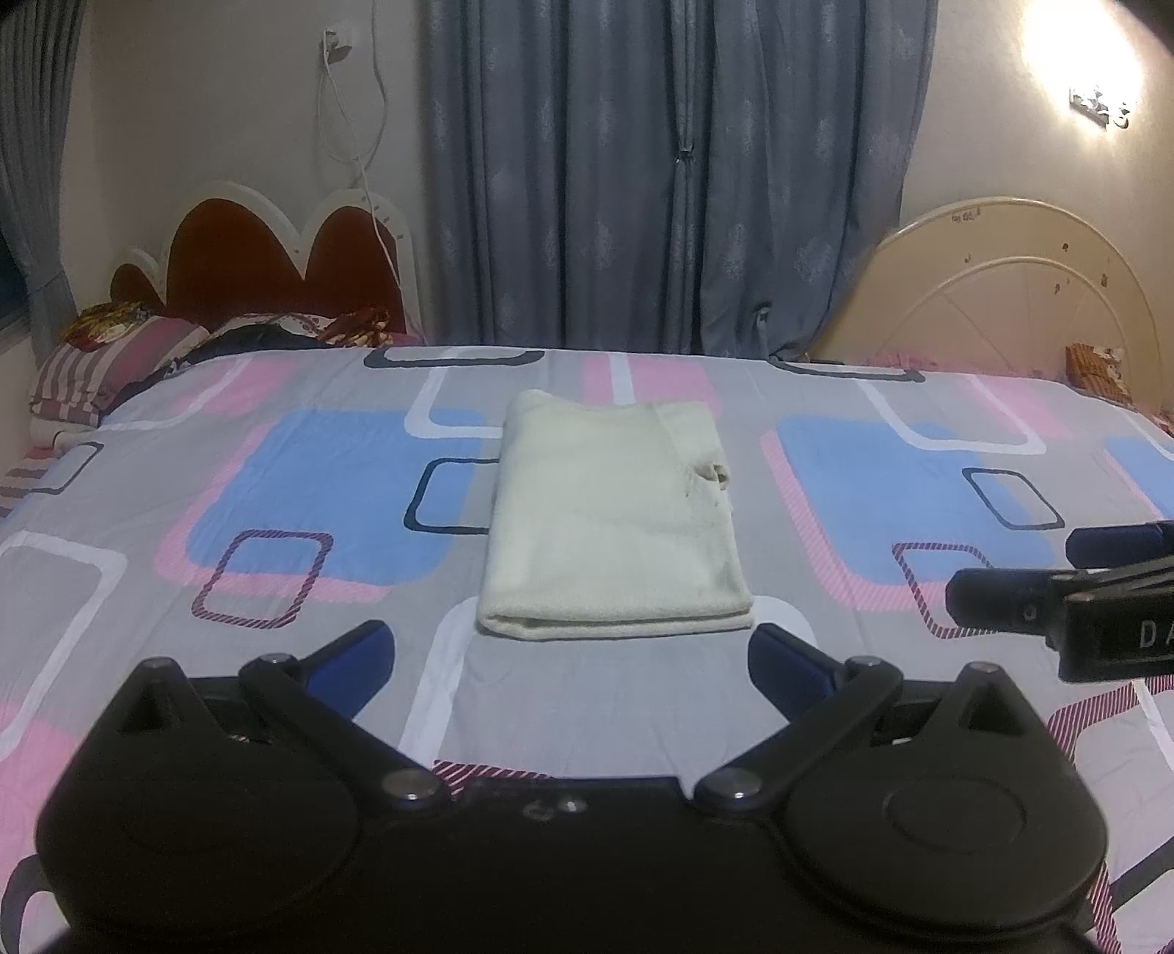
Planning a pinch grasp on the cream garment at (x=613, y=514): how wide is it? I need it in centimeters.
The cream garment at (x=613, y=514) has a width of 19.3cm.

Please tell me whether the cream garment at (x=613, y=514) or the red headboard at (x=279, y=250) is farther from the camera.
Checking the cream garment at (x=613, y=514) against the red headboard at (x=279, y=250), the farther from the camera turns out to be the red headboard.

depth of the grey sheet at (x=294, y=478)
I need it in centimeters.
Relative to the camera, the grey sheet at (x=294, y=478) sits at a depth of 49.7cm.

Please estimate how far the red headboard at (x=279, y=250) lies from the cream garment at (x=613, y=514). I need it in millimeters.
The distance of the red headboard at (x=279, y=250) from the cream garment at (x=613, y=514) is about 1602mm.

